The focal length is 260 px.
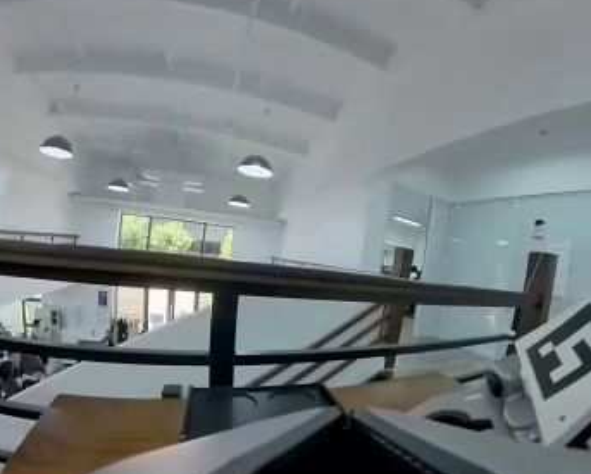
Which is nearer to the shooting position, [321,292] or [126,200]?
[321,292]

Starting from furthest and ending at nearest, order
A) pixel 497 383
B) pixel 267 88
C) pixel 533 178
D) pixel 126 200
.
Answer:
pixel 126 200
pixel 267 88
pixel 533 178
pixel 497 383

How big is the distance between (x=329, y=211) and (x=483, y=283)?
8.874 ft

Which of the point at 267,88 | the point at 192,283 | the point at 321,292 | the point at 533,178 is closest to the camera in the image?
the point at 192,283

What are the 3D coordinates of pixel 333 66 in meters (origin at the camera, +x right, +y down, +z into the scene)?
(0.428, -2.319, 3.271)

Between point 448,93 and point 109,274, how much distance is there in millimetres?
2649

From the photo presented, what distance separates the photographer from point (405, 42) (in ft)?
8.712

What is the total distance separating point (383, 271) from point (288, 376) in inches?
85.44

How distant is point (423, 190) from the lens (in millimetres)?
3869

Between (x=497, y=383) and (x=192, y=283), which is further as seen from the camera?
(x=192, y=283)

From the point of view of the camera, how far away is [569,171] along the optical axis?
2.137 meters

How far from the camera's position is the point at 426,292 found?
739 mm

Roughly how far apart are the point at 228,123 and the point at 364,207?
119.17 inches

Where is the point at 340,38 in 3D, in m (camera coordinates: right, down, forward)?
(0.439, -2.415, 2.816)

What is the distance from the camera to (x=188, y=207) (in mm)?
5596

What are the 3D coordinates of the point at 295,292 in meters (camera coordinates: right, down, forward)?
(-0.002, 0.132, 0.618)

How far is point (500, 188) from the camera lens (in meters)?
3.095

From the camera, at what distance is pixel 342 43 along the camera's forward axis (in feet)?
9.316

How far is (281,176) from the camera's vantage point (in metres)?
5.630

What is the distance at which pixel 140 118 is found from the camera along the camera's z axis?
172.73 inches

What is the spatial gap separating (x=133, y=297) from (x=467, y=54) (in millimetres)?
6723

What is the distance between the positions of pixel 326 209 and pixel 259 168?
1.310 m

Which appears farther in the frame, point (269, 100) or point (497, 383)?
point (269, 100)
